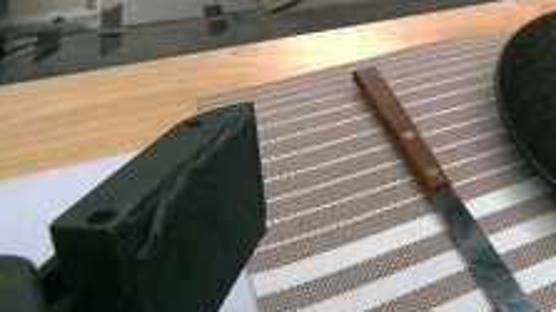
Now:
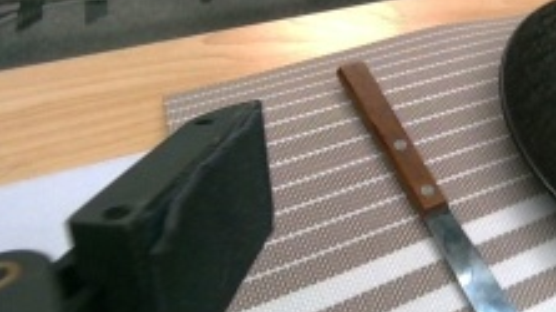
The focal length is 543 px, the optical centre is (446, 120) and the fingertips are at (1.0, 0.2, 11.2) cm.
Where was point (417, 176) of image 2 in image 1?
[425, 160]
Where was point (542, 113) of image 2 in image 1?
[532, 109]
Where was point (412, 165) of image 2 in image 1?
[420, 152]
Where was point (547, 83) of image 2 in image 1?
[537, 85]
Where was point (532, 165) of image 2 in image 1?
[526, 153]
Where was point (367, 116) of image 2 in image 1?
[380, 111]
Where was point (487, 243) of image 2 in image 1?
[485, 217]
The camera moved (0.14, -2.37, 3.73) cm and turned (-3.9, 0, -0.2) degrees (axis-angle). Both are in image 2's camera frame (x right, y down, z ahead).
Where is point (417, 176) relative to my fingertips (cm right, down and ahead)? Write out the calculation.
In image 1: (425, 160)
Lens distortion: small
With the camera's turn undone = (425, 160) rotated by (3.9, 0, 0.2) degrees = (425, 123)
Parallax in y = 123 - 176 = -53 px
Pixels from centre = 123 - 120 = 3 px
Depth = (focal length * move down - pixels from centre * move ahead) / parallax = (543 * (-2.37) - 3 * 3.73) / (-53) = (-1286.91 - 11.19) / (-53) = -1298.1 / (-53) = 24.5 cm
Right of the camera = (x - centre x) * depth / focal length = (417 - 446) * 24.5 / 543 = -1.3 cm
Down from the camera = (y - centre y) * depth / focal length = (176 - 120) * 24.5 / 543 = 2.5 cm
From the fingertips = (right, down, depth) - fingertips = (-1.3, 2.5, 24.5) - (1.0, 0.2, 11.2) = (-2.3, 2.3, 13.3) cm
Would the fingertips close on that exact spot? no
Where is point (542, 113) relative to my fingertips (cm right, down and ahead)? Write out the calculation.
In image 1: (532, 109)
Lens distortion: small
With the camera's turn undone = (532, 109) rotated by (3.9, 0, 0.2) degrees = (532, 72)
Parallax in y = 72 - 113 = -41 px
Pixels from centre = 72 - 120 = -48 px
Depth = (focal length * move down - pixels from centre * move ahead) / parallax = (543 * (-2.37) - (-48) * 3.73) / (-41) = (-1286.91 - (-179.04)) / (-41) = -1107.87 / (-41) = 27.0 cm
Right of the camera = (x - centre x) * depth / focal length = (542 - 446) * 27.0 / 543 = 4.8 cm
Down from the camera = (y - centre y) * depth / focal length = (113 - 120) * 27.0 / 543 = -0.3 cm
From the fingertips = (right, down, depth) - fingertips = (4.8, -0.3, 27.0) - (1.0, 0.2, 11.2) = (3.8, -0.5, 15.8) cm
Would the fingertips close on that exact spot? no
